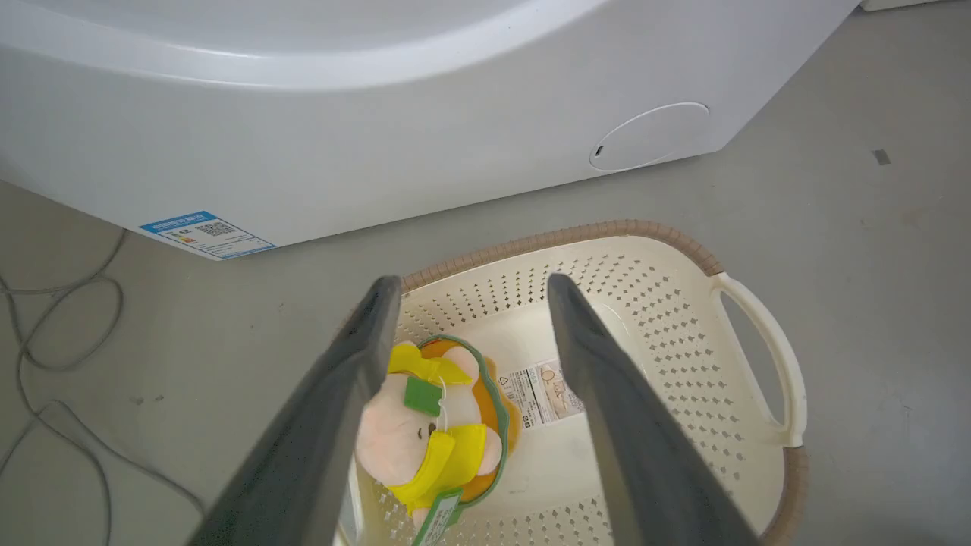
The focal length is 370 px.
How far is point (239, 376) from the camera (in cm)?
43.2
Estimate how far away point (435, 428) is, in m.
0.264
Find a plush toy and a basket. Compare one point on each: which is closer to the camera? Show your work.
Plush toy: pixel (429, 452), depth ≈ 25.5 cm
Basket: pixel (652, 281), depth ≈ 31.8 cm
Depths: 25.5 < 31.8
Closer: plush toy
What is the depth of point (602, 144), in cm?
35.4
